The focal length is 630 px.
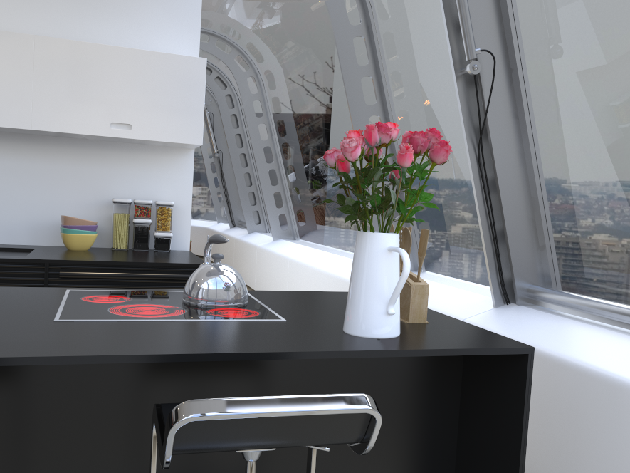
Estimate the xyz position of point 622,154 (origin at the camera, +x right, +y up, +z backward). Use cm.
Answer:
(135, 36, -274)

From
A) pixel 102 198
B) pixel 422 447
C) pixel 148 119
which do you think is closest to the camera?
pixel 422 447

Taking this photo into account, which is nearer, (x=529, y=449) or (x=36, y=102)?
(x=529, y=449)

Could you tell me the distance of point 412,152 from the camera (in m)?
1.60

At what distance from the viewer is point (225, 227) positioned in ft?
37.8

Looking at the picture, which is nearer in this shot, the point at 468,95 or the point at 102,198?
the point at 468,95

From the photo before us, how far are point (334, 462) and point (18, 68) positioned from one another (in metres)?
2.79

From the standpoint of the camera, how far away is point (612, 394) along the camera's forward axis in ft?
7.72

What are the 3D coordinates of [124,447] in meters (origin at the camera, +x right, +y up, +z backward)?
(-0.51, -0.57, -1.71)

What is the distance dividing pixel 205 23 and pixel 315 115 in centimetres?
207

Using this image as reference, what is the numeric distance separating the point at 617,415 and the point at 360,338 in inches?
49.3

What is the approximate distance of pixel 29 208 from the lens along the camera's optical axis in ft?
12.6

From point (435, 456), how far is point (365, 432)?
0.88m

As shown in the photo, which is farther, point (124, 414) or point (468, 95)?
point (468, 95)

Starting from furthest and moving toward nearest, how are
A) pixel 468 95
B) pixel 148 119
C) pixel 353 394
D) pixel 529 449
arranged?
pixel 148 119
pixel 468 95
pixel 529 449
pixel 353 394

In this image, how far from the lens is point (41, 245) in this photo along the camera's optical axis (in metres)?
3.88

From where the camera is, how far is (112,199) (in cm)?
384

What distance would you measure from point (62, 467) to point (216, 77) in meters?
8.38

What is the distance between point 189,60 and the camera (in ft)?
12.3

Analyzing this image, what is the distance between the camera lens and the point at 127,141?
387 centimetres

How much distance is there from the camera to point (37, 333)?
60.4 inches

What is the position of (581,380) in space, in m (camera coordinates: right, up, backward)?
(1.07, -0.58, -2.51)

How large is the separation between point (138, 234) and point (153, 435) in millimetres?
2590
